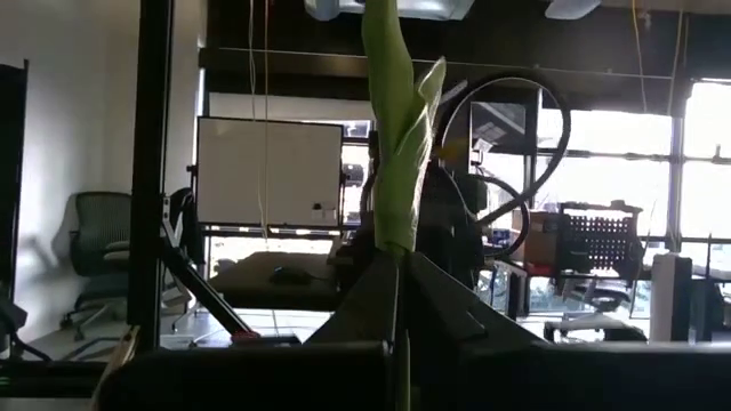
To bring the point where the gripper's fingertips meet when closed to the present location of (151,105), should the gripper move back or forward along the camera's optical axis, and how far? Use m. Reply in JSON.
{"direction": "forward", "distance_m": 0.426}

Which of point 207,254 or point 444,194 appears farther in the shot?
point 207,254

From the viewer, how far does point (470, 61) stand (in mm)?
3275

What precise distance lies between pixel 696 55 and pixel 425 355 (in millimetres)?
4615

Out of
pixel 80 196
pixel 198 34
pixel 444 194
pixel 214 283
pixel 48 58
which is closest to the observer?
pixel 444 194

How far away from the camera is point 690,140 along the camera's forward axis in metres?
3.451

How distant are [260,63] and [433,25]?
1526 millimetres

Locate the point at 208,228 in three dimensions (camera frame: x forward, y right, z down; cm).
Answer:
(305.1, -135.5, 19.9)

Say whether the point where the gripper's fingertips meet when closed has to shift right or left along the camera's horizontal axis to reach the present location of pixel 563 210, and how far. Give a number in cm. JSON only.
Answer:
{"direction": "right", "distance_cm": 106.9}

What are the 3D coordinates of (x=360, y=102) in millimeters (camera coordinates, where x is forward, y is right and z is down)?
(3215, -107, -889)

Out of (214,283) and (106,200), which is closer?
(214,283)

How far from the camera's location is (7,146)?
200.5 centimetres

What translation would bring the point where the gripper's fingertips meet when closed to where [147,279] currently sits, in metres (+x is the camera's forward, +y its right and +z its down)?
(0.425, -0.336, 0.089)

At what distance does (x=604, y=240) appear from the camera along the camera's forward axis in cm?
210.6

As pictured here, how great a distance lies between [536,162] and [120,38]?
3.634 metres

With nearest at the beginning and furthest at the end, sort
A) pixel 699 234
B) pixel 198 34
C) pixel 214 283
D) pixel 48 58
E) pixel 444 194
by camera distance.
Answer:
pixel 444 194 → pixel 214 283 → pixel 48 58 → pixel 198 34 → pixel 699 234

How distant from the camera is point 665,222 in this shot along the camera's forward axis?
3498mm

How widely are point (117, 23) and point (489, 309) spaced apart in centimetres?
351.3

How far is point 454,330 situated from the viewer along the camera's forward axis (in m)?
0.064

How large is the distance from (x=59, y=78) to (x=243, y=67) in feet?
4.145

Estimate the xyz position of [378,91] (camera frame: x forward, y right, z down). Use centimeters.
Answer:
(12.0, 0.2, -3.7)

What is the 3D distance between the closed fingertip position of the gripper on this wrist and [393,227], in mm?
13

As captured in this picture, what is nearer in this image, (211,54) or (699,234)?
(211,54)

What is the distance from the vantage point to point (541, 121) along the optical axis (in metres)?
3.522

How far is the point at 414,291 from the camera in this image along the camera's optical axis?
8.8cm

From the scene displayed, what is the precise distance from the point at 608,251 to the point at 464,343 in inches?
96.79

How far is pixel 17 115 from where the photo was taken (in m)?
2.030
